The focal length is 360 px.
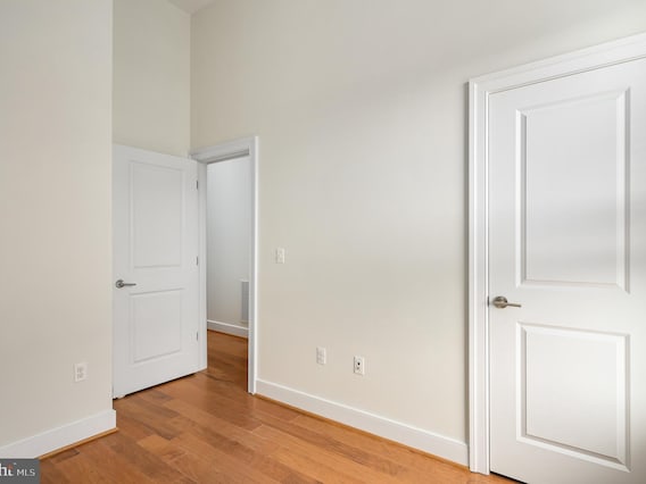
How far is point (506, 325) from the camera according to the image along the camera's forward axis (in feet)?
6.42

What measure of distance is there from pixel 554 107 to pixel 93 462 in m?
3.19

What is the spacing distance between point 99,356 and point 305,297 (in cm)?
147

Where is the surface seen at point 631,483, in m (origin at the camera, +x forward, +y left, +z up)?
(1.65, -1.42, -1.11)

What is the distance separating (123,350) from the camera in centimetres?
303

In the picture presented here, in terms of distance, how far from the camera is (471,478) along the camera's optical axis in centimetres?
195

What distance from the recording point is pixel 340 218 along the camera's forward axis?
261 cm

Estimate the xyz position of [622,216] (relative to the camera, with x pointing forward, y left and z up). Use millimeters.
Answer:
(1668, -1391, 119)

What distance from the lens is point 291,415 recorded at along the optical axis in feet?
8.89

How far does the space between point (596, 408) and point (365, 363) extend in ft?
4.15

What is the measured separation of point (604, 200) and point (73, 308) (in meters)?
3.08

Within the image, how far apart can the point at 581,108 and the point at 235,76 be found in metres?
2.69

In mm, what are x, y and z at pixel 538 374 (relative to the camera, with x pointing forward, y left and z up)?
(1873, -1121, -689)

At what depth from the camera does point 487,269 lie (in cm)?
200

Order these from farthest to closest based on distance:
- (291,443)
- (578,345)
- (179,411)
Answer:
(179,411) → (291,443) → (578,345)

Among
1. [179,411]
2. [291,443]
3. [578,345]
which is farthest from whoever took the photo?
[179,411]

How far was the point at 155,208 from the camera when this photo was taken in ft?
10.7

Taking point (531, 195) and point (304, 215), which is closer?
point (531, 195)

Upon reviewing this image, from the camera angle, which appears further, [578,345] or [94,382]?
[94,382]

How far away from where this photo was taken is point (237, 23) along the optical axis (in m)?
3.26

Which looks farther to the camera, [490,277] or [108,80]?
[108,80]

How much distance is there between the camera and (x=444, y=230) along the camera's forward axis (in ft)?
7.07

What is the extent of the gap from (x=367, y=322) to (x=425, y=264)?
0.58 meters
